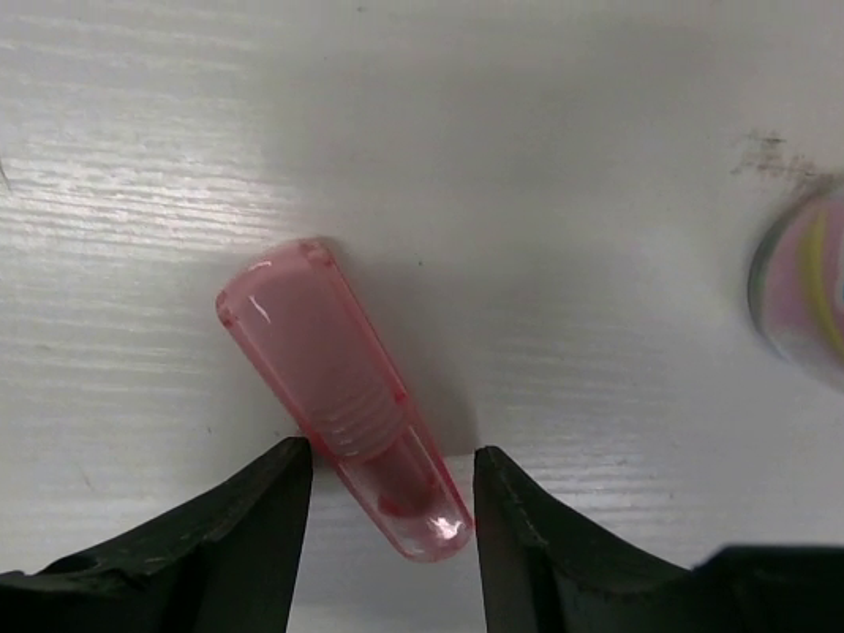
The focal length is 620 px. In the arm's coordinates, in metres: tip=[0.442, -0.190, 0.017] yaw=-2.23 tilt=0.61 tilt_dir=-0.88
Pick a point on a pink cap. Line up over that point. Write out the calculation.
Pink cap: pixel (342, 396)
Where the gripper would land: (387, 454)
Gap right in the image ~ -0.011 m
Gap up in the image ~ 0.017 m
Image right, in the arm's axes = (cos(yaw), sin(yaw)) = (cos(-2.23), sin(-2.23)) = (-0.612, -0.790)
Image up, in the arm's axes = (-sin(yaw), cos(yaw)) = (0.790, -0.612)
Move = gap right * image right + gap up * image up = -0.011 * (-0.612, -0.790) + 0.017 * (0.790, -0.612) = (0.020, -0.002) m
Goal = tip + move = (0.442, -0.190) + (0.020, -0.002) = (0.462, -0.192) m
Length of the move = sqrt(0.020**2 + (-0.002)**2) = 0.02010 m
Lined up before the move (within 0.02 m)? 0.02010 >= 0.02, so no
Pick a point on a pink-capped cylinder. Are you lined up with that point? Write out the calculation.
Pink-capped cylinder: pixel (843, 293)
Where the gripper would land: (387, 454)
Gap right in the image ~ 0.088 m
Gap up in the image ~ 0.042 m
Image right, in the arm's axes = (cos(yaw), sin(yaw)) = (cos(-2.23), sin(-2.23)) = (-0.612, -0.790)
Image up, in the arm's axes = (-sin(yaw), cos(yaw)) = (0.790, -0.612)
Move = gap right * image right + gap up * image up = 0.088 * (-0.612, -0.790) + 0.042 * (0.790, -0.612) = (-0.021, -0.095) m
Goal = tip + move = (0.442, -0.190) + (-0.021, -0.095) = (0.421, -0.285) m
Length of the move = sqrt((-0.021)**2 + (-0.095)**2) = 0.097 m
Lined up (within 0.02 m)? 0.097 >= 0.02, so no
